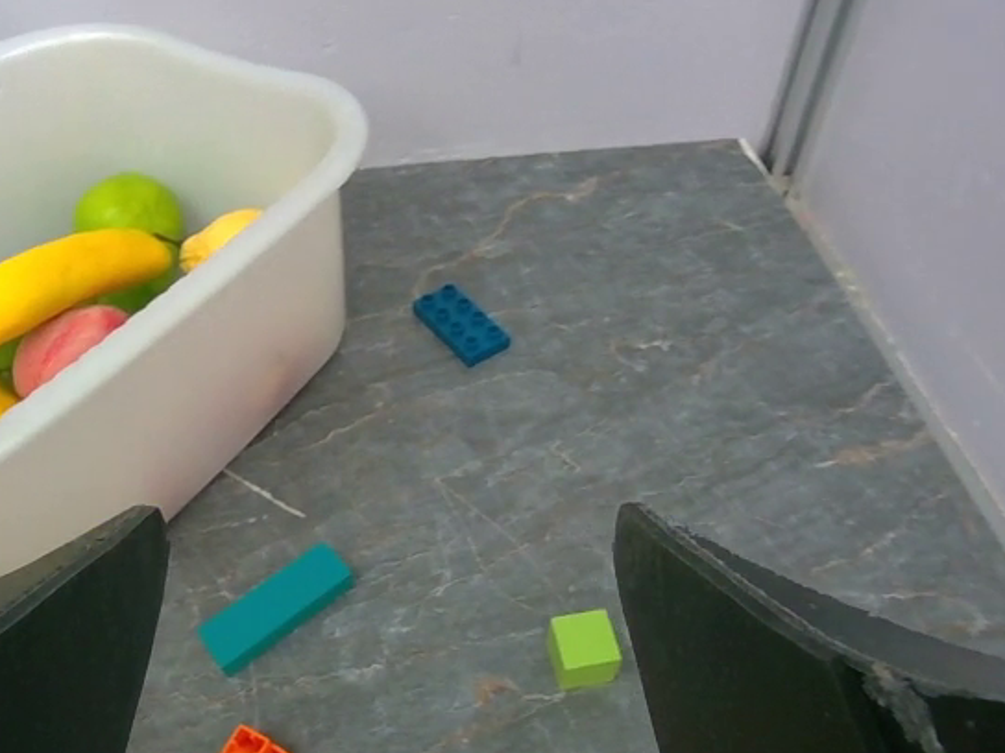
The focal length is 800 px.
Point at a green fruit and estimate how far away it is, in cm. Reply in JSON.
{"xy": [124, 203], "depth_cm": 51.8}
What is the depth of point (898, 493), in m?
0.41
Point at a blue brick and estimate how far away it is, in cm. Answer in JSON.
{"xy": [462, 323], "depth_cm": 49.9}
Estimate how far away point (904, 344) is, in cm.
50.8
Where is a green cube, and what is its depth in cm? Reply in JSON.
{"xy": [584, 645], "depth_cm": 34.3}
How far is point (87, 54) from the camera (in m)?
0.50
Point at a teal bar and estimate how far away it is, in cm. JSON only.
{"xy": [274, 606], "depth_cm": 37.8}
